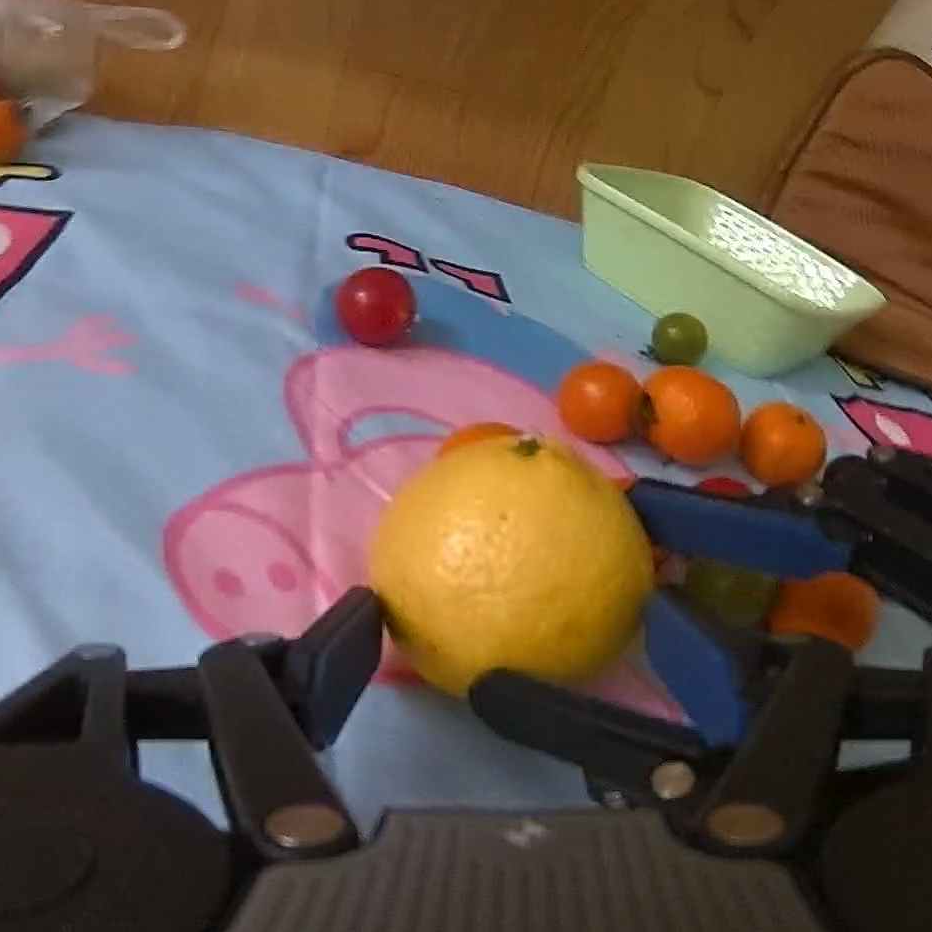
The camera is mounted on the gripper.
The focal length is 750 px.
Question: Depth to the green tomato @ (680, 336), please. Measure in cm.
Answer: Roughly 34.4 cm from the viewpoint.

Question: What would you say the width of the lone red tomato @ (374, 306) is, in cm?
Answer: About 3.1 cm.

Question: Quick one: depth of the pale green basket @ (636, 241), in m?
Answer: I'd estimate 0.389 m.

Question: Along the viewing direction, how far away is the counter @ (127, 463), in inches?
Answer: Maybe 7.3 in.

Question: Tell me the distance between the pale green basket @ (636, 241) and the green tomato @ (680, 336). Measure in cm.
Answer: Straight line: 7.4 cm.

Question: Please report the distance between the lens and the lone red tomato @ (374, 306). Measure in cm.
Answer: Around 26.3 cm.

